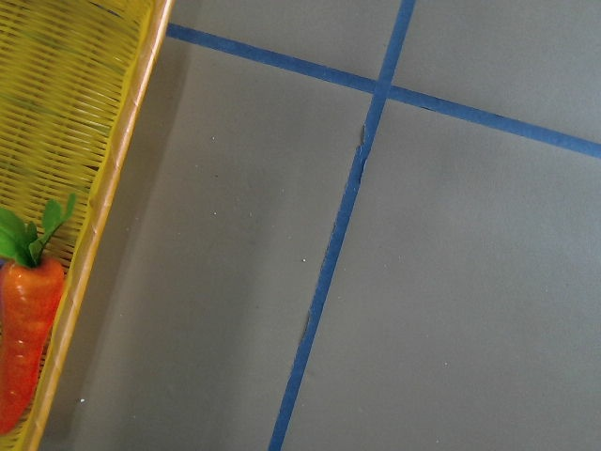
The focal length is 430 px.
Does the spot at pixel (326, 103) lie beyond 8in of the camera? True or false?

true

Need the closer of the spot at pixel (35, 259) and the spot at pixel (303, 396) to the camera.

spot at pixel (35, 259)

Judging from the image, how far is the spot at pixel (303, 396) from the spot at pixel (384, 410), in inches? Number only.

2.5

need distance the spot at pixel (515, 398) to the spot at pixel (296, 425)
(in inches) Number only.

6.8

